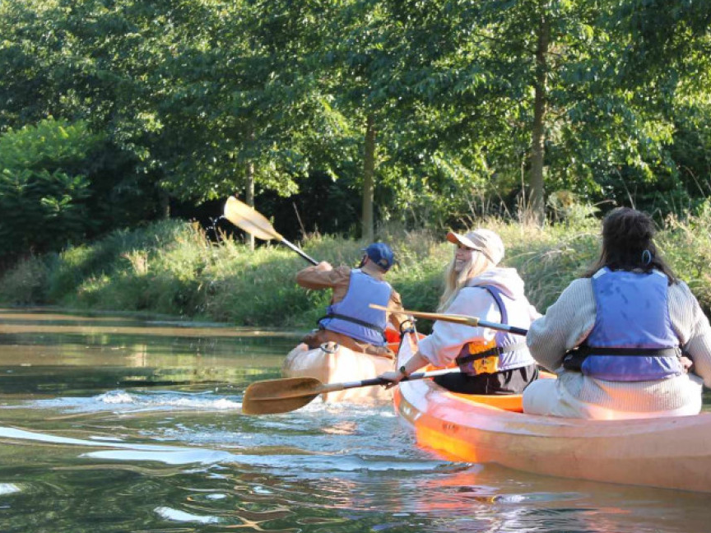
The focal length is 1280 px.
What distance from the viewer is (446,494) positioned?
6448 mm

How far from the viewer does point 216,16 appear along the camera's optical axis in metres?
29.4

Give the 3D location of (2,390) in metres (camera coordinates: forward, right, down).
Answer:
(11.27, -3.05, 1.07)

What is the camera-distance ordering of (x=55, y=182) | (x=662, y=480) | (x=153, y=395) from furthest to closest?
(x=55, y=182) → (x=153, y=395) → (x=662, y=480)

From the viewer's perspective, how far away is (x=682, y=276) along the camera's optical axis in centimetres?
1427

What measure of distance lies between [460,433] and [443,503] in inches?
63.4

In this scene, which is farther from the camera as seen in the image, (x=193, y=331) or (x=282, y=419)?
(x=193, y=331)

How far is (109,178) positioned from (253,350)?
21.5m

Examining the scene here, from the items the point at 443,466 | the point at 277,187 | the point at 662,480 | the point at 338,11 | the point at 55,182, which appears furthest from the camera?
the point at 55,182

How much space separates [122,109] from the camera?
3440 centimetres

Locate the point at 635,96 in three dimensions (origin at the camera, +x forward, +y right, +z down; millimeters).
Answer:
(16303, 3593, -2179)

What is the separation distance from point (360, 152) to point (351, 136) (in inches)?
16.6

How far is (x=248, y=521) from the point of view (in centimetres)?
561

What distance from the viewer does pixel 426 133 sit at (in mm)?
20283

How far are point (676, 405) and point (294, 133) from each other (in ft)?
66.4

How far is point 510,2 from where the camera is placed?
18.5 m

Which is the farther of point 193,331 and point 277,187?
point 277,187

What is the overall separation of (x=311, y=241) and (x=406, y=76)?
675cm

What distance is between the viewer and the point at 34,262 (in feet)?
116

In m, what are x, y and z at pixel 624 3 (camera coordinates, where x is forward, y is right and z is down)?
(14.62, 3.09, -3.03)

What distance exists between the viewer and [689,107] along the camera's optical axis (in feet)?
59.0

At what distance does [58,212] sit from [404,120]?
17.0 metres
